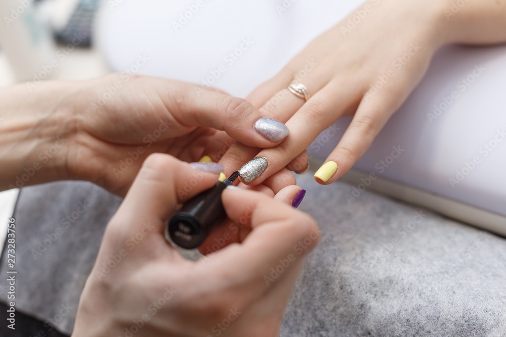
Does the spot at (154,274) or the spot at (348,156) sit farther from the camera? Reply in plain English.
The spot at (348,156) is the more distant one.

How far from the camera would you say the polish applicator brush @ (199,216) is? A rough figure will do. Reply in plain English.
The camera is 205mm from the polish applicator brush @ (199,216).

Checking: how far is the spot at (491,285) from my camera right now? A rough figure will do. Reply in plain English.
269mm.

